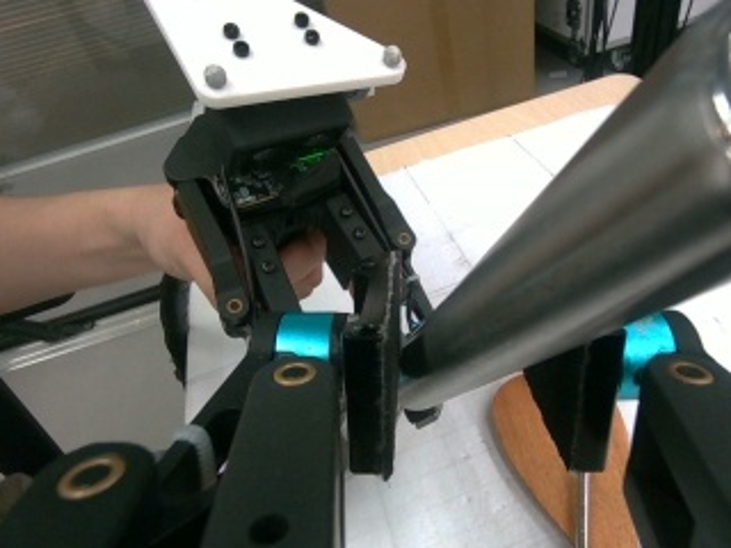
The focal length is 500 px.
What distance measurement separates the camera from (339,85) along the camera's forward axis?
144mm

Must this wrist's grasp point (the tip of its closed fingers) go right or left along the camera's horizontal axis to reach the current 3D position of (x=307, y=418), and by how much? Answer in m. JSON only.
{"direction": "left", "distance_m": 0.026}

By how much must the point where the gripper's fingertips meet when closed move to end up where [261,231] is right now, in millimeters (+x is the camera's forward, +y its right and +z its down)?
(73, -56, -22)

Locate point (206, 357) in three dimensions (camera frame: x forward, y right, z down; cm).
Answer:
(41.9, -12.9, 6.8)

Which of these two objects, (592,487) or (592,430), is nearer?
(592,430)

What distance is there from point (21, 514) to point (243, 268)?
0.135m

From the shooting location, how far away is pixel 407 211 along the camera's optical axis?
19.73 inches

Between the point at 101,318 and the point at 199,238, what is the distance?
155.4 centimetres

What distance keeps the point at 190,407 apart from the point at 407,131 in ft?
5.759

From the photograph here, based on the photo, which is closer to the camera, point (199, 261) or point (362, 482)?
point (199, 261)

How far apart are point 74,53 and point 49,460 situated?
228.5cm

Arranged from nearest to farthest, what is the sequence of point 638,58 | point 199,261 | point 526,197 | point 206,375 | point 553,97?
point 199,261 → point 206,375 → point 526,197 → point 553,97 → point 638,58

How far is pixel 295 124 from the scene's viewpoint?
15.5 cm

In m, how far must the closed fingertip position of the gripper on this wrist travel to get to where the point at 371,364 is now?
0.039

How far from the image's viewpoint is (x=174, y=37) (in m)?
0.137

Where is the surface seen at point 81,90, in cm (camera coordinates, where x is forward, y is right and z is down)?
(236.7, -128.8, -83.9)

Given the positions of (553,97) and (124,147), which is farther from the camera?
(124,147)

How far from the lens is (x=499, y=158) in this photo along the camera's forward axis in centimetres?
53.3

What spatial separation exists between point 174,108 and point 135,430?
5.829 ft

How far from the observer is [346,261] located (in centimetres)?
20.5

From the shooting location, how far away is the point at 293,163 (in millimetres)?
184

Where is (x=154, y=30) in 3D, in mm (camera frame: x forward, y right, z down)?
(2281, -933, -1083)

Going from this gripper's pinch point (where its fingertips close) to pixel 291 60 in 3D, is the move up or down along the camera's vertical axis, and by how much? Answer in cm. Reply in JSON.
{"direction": "up", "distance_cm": 6.7}

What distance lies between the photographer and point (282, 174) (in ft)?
0.605

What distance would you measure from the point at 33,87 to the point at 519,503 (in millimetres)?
2743

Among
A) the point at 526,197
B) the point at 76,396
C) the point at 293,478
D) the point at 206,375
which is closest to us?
the point at 293,478

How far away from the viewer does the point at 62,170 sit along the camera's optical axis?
2.452m
